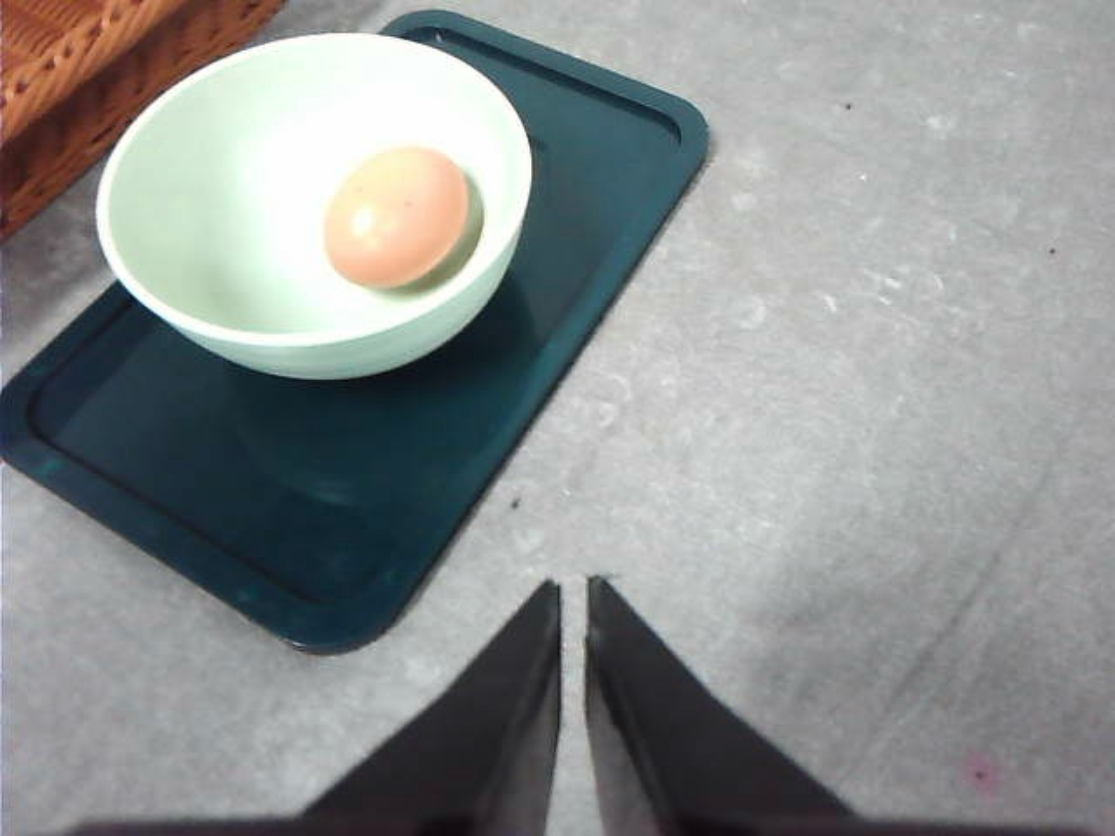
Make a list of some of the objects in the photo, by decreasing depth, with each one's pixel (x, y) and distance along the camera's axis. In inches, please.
- light green bowl: [211, 204], 10.7 in
- brown wicker basket: [75, 74], 10.5 in
- brown egg: [403, 211], 10.4 in
- dark green tray: [316, 511], 10.0 in

